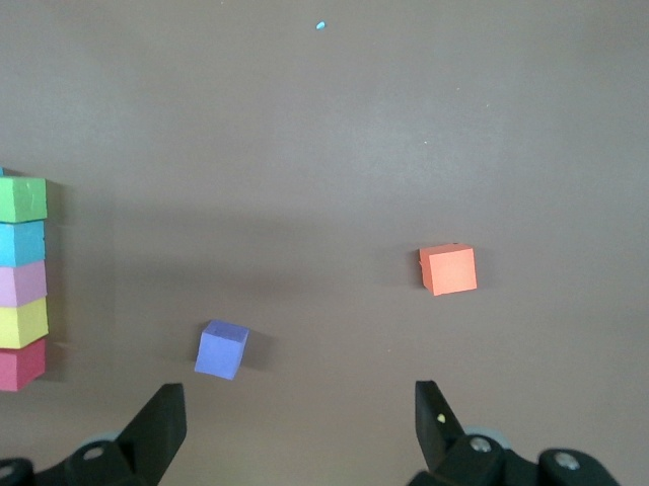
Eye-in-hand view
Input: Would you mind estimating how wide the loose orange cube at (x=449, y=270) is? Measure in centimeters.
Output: 8 cm
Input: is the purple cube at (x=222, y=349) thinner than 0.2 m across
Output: yes
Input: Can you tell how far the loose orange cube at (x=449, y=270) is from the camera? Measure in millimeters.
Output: 544 mm
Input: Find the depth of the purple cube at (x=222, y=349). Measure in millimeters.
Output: 568 mm
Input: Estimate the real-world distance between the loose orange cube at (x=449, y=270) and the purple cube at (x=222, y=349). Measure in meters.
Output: 0.34 m
